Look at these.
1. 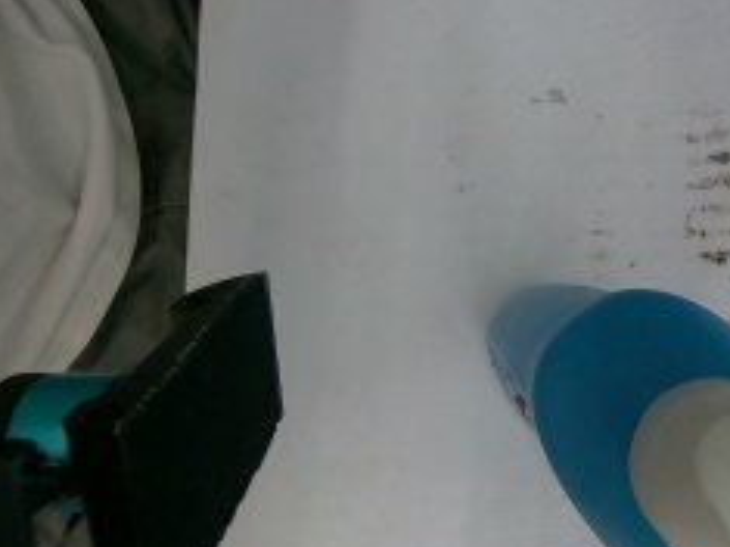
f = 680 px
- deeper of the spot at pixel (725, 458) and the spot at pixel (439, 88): spot at pixel (439, 88)
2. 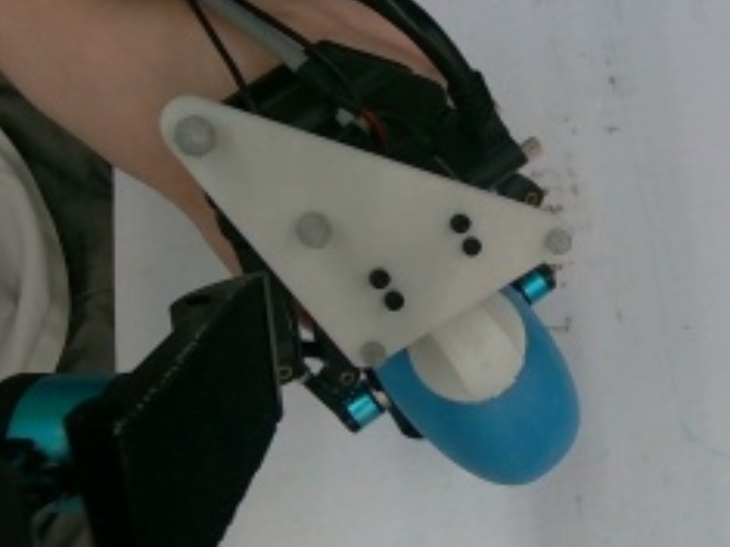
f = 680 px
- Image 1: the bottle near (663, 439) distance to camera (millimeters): 108
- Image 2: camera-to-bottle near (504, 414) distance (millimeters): 206
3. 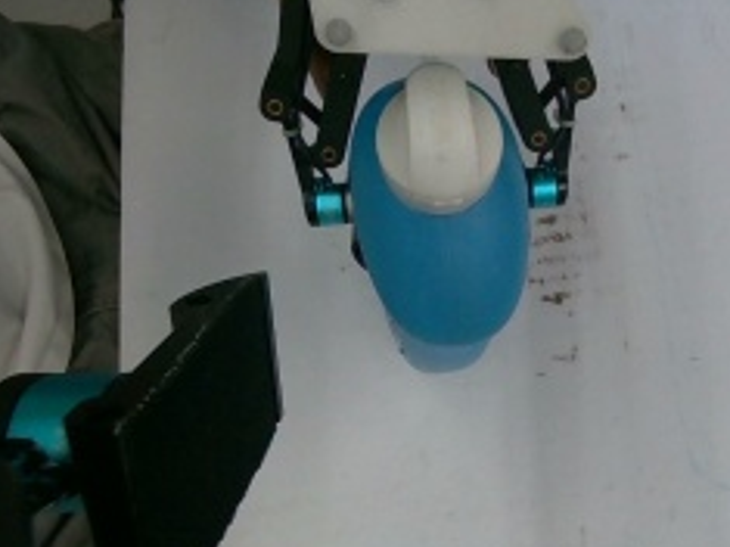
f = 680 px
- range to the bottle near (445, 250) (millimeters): 202
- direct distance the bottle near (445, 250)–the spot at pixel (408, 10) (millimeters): 73
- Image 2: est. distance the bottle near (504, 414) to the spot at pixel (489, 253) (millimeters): 69
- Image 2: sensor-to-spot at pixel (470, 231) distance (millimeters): 157
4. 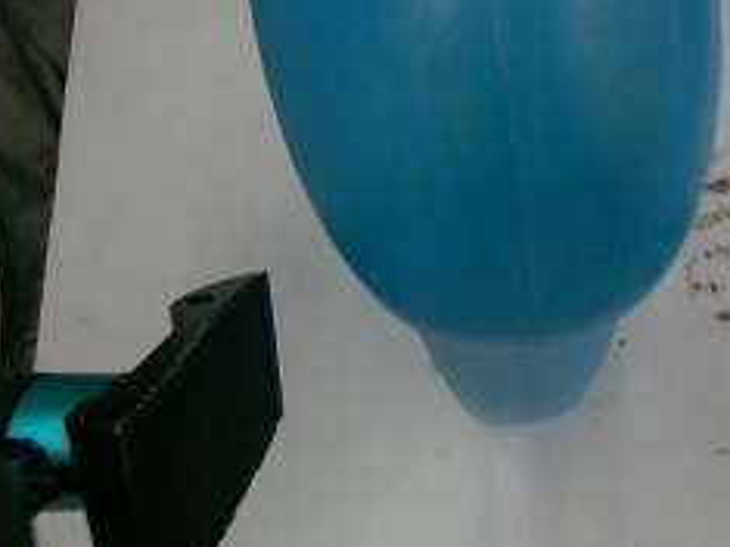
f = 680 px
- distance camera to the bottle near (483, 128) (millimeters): 65
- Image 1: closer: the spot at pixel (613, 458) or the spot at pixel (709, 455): spot at pixel (709, 455)
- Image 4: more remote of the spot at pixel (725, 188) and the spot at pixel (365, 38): spot at pixel (725, 188)
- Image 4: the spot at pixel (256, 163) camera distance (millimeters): 257
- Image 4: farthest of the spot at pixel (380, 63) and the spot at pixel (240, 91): spot at pixel (240, 91)
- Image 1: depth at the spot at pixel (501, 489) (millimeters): 296
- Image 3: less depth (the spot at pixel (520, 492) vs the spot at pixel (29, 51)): spot at pixel (520, 492)
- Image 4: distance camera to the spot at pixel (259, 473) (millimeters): 223
